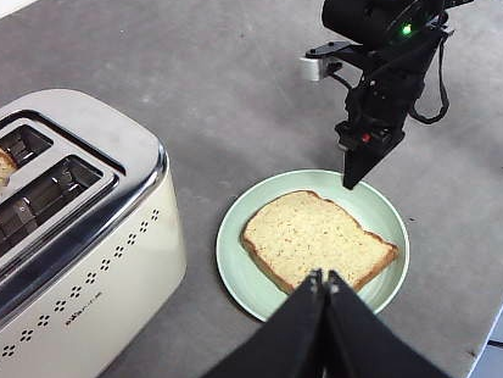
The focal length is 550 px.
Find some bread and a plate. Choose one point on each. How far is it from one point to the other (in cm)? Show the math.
Bread: at (302, 232), depth ≈ 59.9 cm
Plate: at (250, 287), depth ≈ 55.6 cm
Difference across the image ≈ 7.2 cm
Depth difference = 59.9 − 55.6 = 4.3 cm
Distance = √(difference across the image² + depth difference²) = √(7.2² + 4.3²) = 8.4 cm
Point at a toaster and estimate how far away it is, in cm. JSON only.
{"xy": [48, 285], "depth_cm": 36.0}
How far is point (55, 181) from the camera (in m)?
0.42
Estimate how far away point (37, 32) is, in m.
0.80
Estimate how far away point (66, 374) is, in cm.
43.3
